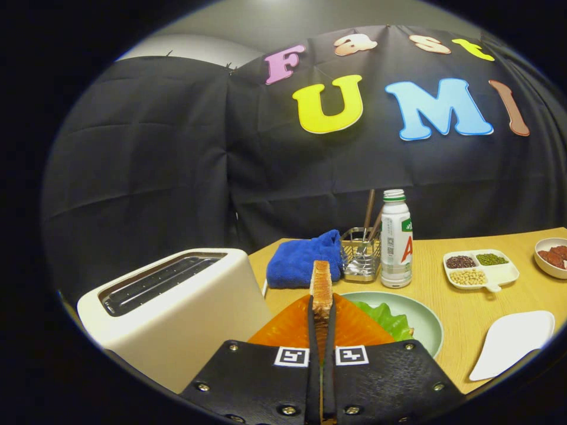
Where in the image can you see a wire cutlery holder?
(361, 254)

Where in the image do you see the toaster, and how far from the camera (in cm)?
(176, 307), 10.1 cm

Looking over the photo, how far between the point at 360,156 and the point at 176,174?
2.751 ft

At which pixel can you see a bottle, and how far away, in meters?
[396, 239], 0.280 meters

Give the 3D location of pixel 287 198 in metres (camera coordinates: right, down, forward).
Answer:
(0.018, -0.071, 0.860)

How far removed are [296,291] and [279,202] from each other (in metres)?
0.576

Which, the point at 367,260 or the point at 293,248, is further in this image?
the point at 293,248

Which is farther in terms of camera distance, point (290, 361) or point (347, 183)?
point (347, 183)

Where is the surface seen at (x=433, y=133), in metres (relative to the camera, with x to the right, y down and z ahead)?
(0.486, -0.328, 0.459)

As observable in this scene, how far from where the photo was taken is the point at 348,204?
0.694 metres

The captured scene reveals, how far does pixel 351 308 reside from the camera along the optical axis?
0.350 ft

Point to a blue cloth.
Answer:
[300,265]

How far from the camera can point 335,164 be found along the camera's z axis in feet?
2.324

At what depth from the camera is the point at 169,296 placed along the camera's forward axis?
4.09 inches

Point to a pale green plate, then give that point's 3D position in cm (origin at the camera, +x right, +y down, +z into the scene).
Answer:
(427,321), at (17.2, 16.1, 15.4)

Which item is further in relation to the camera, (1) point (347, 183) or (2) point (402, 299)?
(1) point (347, 183)

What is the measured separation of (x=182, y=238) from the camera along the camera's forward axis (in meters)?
0.843

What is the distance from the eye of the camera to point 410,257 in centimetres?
28.0

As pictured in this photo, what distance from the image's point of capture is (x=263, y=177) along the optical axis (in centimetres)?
93.0

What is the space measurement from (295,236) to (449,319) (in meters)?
0.736

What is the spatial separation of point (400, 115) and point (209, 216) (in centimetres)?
101.6

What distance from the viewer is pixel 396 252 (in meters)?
0.283

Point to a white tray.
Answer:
(510, 342)
